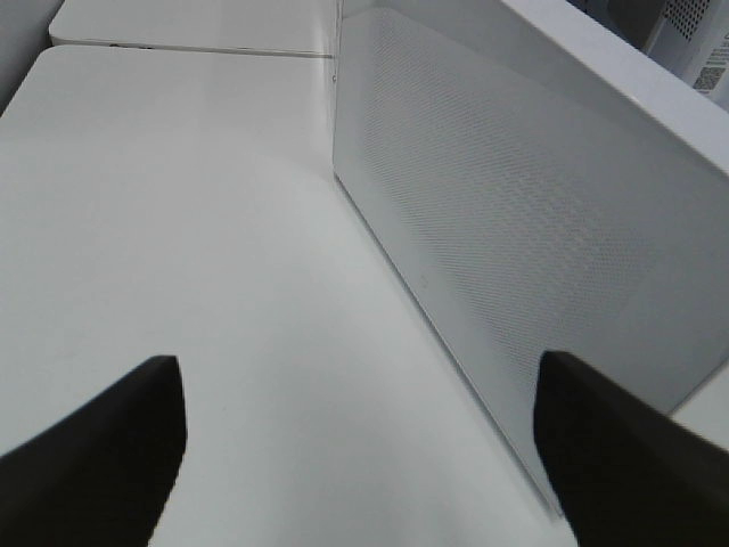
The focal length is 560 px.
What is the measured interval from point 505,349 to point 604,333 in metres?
0.088

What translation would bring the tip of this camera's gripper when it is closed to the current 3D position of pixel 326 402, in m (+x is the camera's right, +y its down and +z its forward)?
(-0.024, 0.072, 0.257)

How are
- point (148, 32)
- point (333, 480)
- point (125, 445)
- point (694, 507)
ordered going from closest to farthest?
point (694, 507) → point (125, 445) → point (333, 480) → point (148, 32)

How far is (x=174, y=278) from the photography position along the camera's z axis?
1.443ft

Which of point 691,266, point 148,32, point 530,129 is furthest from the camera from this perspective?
point 148,32

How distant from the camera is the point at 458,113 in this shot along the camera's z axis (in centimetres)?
31.3

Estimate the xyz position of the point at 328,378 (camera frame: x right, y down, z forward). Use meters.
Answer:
(-0.023, 0.090, 0.389)

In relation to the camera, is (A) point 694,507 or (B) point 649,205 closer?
(A) point 694,507

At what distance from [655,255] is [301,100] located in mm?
457

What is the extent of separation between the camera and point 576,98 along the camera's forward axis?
234 millimetres

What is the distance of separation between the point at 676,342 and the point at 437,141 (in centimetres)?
17.4

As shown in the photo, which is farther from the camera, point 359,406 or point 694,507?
point 359,406

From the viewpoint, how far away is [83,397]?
1.219ft

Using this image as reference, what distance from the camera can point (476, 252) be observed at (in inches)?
13.19

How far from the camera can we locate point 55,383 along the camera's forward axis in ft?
1.236

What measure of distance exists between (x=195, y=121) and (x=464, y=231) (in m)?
0.348

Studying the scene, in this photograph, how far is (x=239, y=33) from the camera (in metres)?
0.692

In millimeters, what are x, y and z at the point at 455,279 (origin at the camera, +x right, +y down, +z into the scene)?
(61, 20, 370)

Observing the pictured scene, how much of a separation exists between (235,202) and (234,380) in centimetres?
17.5

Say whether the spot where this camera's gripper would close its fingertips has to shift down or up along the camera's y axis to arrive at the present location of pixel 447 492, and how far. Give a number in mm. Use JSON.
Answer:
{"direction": "down", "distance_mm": 116}

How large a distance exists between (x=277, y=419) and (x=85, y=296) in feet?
0.586

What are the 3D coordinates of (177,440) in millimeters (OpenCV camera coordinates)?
(-38, 39, 115)

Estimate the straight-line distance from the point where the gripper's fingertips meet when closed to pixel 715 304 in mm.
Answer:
149

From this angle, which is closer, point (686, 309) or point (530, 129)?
point (686, 309)

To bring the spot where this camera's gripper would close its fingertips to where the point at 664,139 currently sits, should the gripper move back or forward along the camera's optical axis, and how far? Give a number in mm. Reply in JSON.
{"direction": "forward", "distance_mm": 82}

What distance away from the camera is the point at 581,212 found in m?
0.249

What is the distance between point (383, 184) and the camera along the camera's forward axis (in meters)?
0.430
